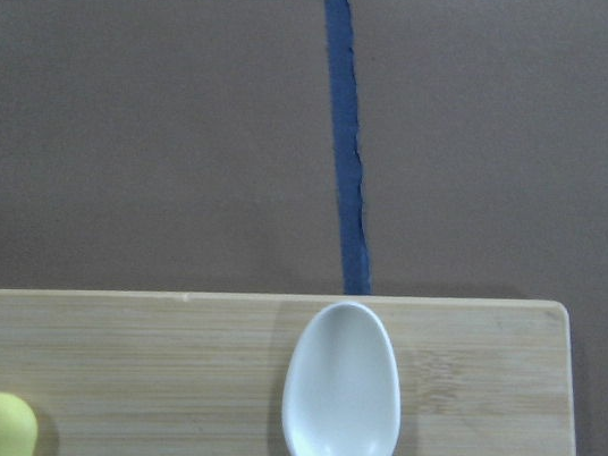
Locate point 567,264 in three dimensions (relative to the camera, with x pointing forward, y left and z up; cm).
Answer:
(18.2, -9.1, -1.3)

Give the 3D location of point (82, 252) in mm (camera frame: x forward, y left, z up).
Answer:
(173, 73, -8)

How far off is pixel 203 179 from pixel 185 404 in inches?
2.87

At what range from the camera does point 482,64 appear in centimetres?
19.3

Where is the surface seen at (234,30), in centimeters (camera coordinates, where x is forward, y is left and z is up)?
(18.9, 2.5, 7.0)

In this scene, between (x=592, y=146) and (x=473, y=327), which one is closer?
(x=473, y=327)

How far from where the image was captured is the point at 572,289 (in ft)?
0.593

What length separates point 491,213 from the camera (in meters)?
0.184

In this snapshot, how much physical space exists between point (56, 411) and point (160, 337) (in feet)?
0.117

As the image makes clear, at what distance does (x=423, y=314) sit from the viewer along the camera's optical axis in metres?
0.163

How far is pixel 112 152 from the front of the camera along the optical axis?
179 mm

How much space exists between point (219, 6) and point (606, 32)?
14.3cm

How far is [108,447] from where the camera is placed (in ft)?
0.494

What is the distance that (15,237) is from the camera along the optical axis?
17.3 cm

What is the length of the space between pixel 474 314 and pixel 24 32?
7.06 inches

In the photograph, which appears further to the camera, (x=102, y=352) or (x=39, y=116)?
(x=39, y=116)

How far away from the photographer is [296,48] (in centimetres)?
19.0

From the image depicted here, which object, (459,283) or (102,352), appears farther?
(459,283)

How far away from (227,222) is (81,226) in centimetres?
4.8

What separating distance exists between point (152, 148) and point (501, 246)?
0.124 meters

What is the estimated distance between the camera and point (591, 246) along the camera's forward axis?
184 mm
